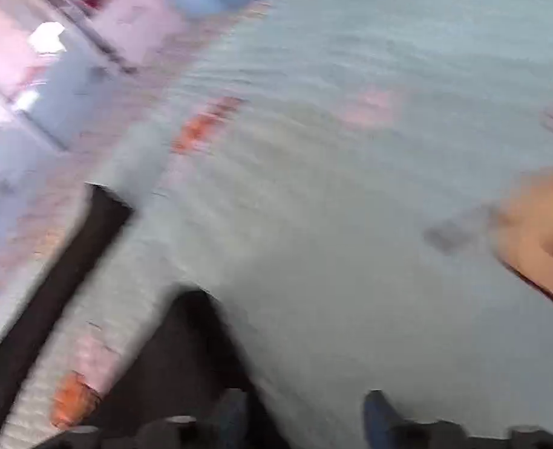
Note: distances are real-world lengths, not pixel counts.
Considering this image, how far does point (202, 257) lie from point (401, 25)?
23.7 cm

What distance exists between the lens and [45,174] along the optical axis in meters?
2.17

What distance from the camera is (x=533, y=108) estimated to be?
17.7 centimetres

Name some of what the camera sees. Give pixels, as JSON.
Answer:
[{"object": "trousers", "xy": [198, 358]}]

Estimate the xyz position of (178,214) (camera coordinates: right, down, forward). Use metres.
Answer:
(-0.087, -0.010, 0.399)

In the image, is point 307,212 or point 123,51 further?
point 123,51

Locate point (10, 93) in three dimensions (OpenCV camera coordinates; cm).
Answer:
(-136.1, -72.3, 196.7)

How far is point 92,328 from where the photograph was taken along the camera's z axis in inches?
15.32

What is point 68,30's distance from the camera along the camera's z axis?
1983 mm

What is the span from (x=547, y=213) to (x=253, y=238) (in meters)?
0.18

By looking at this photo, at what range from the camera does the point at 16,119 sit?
6.638ft

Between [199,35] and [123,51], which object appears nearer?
[199,35]

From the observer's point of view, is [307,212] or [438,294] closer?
[438,294]

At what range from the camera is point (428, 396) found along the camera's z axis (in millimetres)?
134

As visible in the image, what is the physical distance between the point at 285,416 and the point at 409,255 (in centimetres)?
8.4

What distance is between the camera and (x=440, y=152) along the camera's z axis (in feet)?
0.68

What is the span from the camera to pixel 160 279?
34.4 cm

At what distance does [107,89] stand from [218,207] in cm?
212.5
